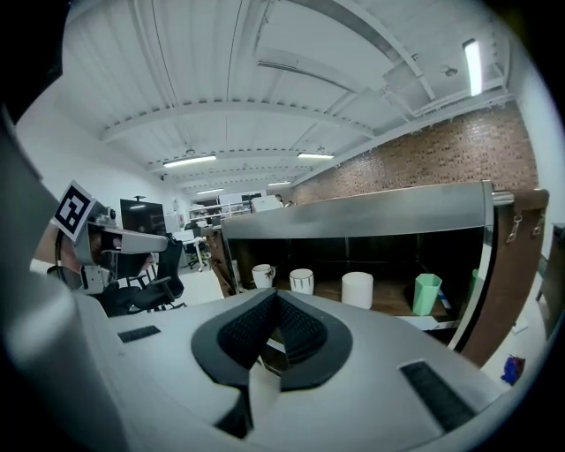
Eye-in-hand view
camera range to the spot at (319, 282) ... 0.5 m
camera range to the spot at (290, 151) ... 3.7 m
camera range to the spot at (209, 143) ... 2.5 m
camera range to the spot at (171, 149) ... 2.3 m
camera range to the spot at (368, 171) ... 3.2 m
